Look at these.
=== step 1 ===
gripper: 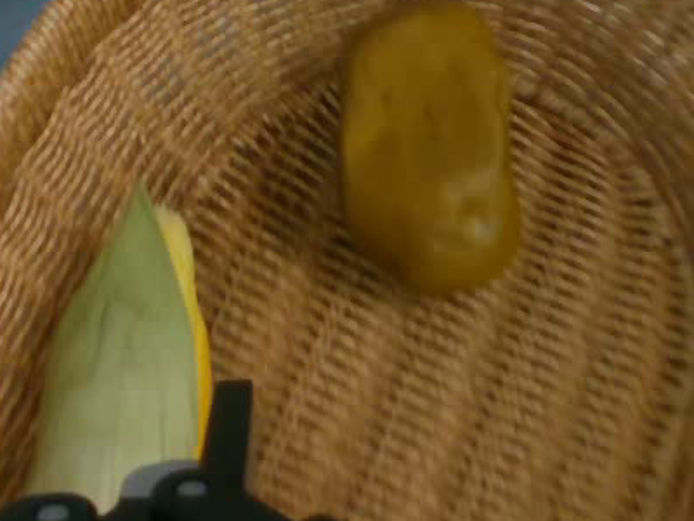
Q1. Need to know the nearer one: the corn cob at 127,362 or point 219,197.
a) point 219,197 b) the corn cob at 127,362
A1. b

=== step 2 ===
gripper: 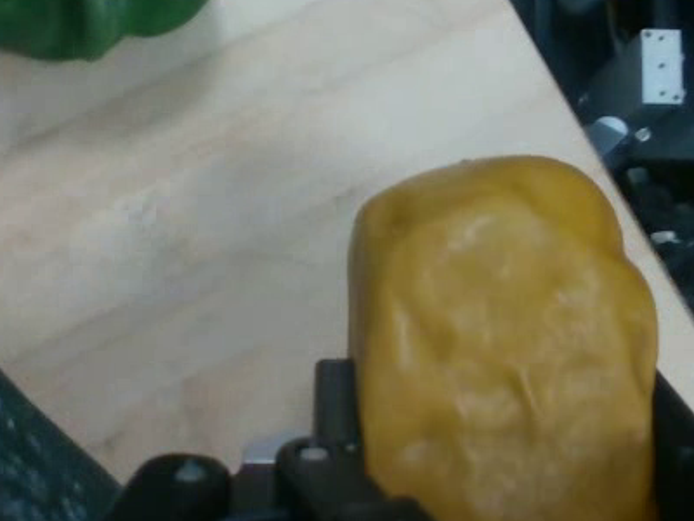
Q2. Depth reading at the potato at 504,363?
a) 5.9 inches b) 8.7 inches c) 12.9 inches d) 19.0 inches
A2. a

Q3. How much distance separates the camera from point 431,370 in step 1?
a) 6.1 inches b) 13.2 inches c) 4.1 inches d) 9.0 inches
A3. b

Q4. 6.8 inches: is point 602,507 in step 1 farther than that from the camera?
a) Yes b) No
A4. a

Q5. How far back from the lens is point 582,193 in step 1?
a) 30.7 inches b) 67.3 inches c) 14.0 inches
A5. c

